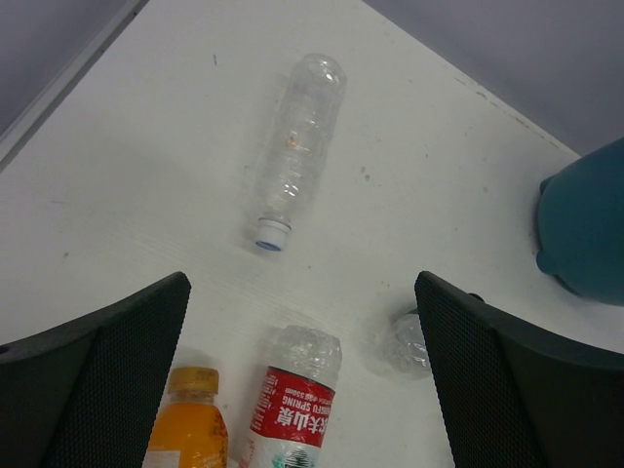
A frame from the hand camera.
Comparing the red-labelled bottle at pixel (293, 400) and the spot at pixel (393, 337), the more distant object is the spot at pixel (393, 337).
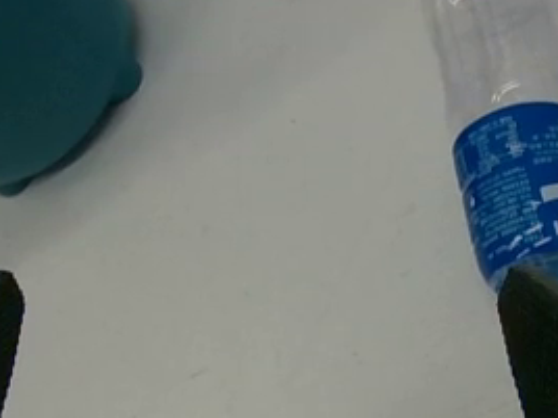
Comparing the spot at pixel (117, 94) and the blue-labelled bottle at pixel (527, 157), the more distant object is the spot at pixel (117, 94).
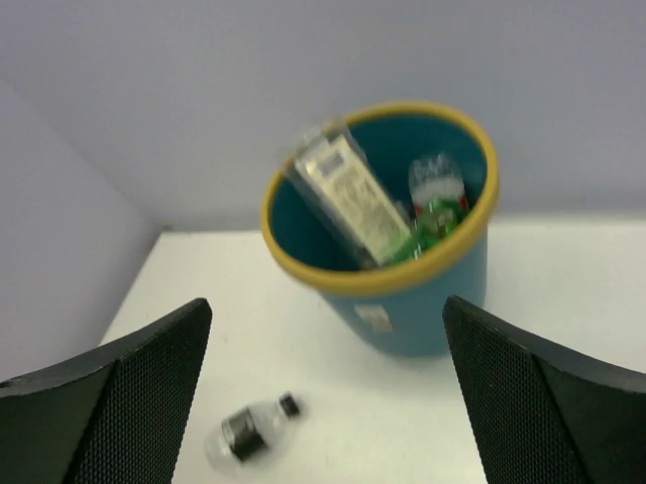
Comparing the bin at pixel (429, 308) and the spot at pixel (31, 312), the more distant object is the spot at pixel (31, 312).
